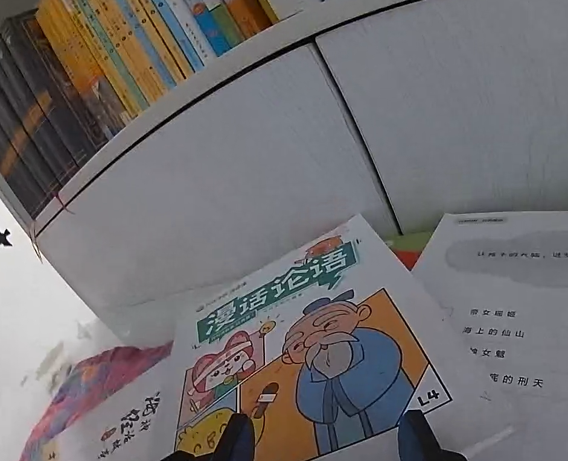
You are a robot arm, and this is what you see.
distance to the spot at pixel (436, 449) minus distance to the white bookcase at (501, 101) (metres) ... -0.121
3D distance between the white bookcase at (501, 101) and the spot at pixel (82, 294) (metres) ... 0.581
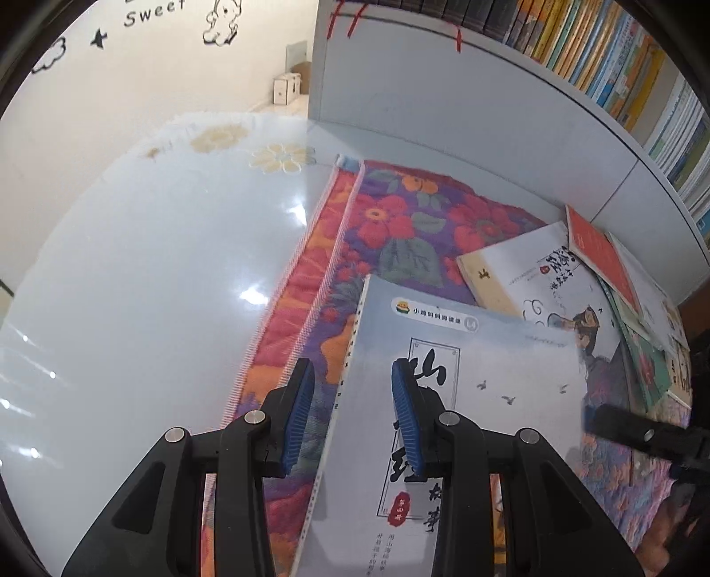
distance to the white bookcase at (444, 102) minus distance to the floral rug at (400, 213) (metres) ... 0.048
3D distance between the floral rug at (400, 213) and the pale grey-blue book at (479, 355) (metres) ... 0.135
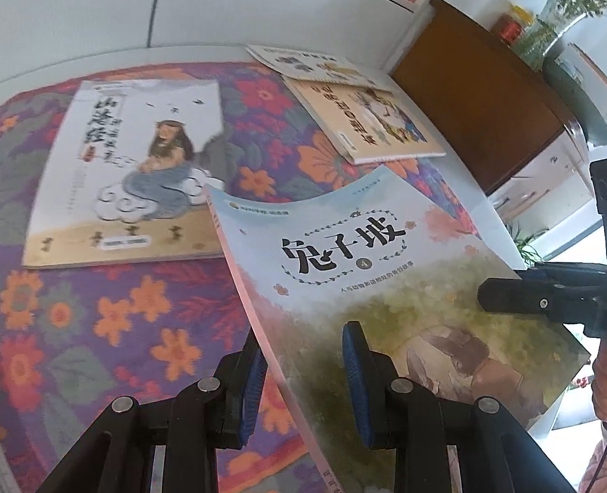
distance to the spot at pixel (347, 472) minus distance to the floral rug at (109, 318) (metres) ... -0.063
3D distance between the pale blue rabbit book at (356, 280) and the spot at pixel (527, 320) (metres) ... 0.107
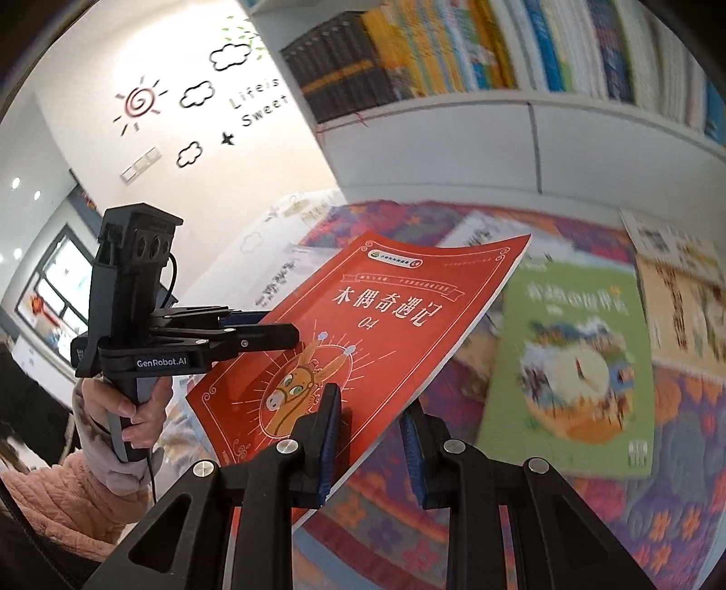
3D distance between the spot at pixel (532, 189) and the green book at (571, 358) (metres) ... 0.355
